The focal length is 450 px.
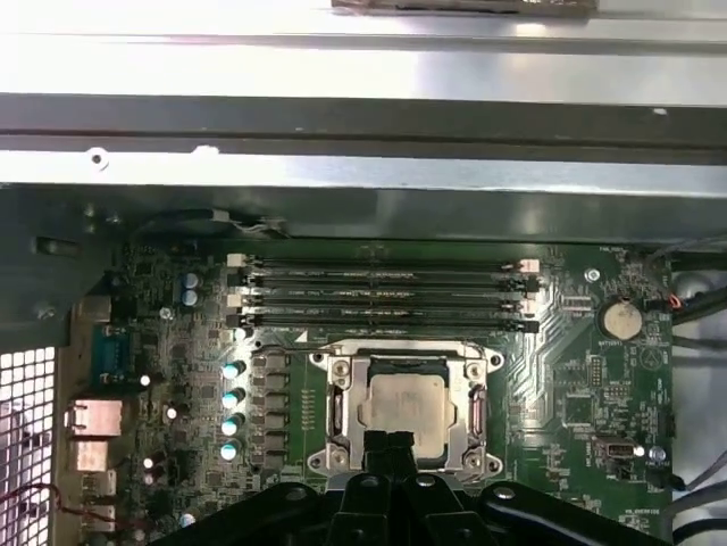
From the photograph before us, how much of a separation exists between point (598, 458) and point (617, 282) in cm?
9.4

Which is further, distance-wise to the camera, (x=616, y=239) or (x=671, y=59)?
(x=671, y=59)

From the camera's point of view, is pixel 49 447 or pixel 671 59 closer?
pixel 49 447

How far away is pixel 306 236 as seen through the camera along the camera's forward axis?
0.232m

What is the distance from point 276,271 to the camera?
0.239 metres

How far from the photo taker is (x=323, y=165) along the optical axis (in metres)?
0.093

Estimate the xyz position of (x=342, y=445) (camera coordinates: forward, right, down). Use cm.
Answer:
(23.4, -1.0, 8.7)

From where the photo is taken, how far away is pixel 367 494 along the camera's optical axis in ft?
0.355

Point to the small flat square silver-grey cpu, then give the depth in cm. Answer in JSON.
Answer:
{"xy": [407, 404], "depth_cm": 23.0}

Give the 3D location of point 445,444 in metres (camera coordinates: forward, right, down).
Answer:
(0.231, 0.044, 0.085)

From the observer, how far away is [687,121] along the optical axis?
9.2 cm

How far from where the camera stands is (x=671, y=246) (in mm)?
219

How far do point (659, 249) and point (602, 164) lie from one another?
0.165m

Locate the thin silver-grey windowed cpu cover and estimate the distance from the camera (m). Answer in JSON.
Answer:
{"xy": [343, 399], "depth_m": 0.231}

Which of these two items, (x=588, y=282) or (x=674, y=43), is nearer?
(x=588, y=282)

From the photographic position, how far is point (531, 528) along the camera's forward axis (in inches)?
3.88

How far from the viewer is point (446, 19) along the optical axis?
10.68 inches

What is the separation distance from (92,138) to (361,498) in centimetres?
10.0
